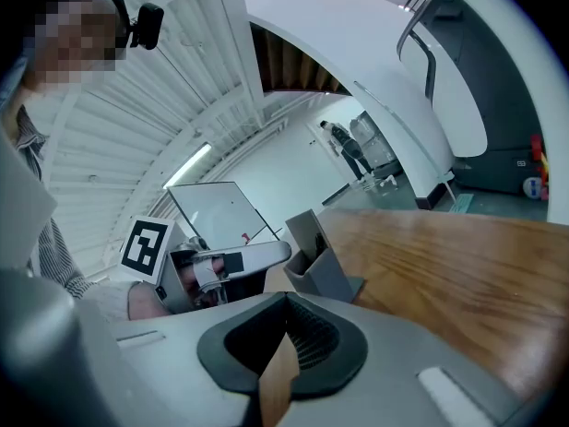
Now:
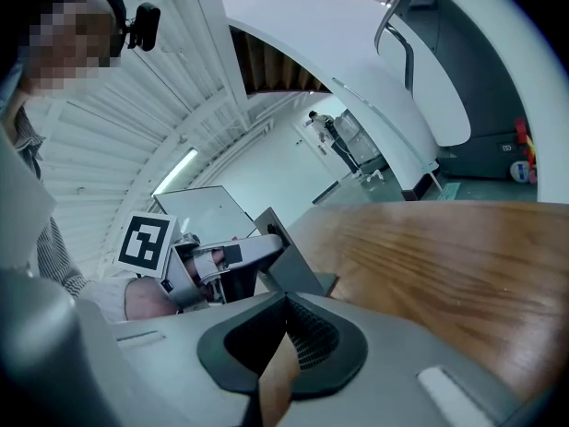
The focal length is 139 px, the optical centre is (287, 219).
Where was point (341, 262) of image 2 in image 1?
[368, 266]
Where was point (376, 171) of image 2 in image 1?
[390, 177]
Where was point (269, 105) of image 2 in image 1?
[285, 104]
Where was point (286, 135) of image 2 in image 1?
[299, 134]
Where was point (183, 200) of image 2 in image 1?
[195, 194]
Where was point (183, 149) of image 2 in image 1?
[197, 143]
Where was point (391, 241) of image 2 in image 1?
[417, 248]
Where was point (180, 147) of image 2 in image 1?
[194, 140]
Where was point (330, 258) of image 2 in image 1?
[355, 262]
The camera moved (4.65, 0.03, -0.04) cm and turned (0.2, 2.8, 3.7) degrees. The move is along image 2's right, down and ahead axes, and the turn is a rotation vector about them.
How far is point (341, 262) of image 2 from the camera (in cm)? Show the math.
Match in image 1: (368, 266)
Lens distortion: too large to triangulate
Estimated depth ~ 25.2 cm
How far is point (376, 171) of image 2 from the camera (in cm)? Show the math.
Match in image 1: (390, 177)
Lens distortion: too large to triangulate
Estimated depth ~ 136.1 cm
